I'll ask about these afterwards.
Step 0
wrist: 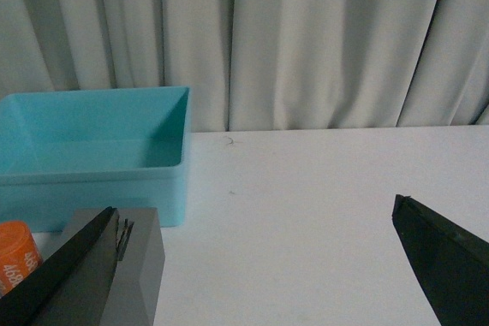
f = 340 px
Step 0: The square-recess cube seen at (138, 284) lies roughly 8.9 inches from the fingertips.
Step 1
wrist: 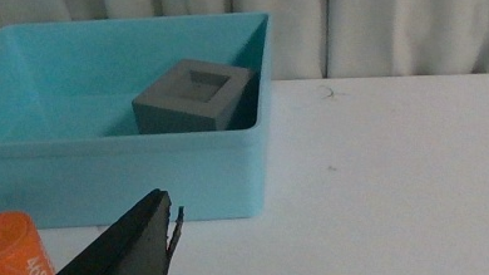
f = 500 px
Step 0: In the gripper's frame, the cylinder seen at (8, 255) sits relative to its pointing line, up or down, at 7.4 inches down.
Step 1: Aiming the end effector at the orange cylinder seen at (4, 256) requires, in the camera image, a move down.
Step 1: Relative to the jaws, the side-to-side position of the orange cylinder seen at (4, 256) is 8.0 inches left.
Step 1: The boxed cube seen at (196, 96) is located 15.8 inches from the end effector's fingertips.
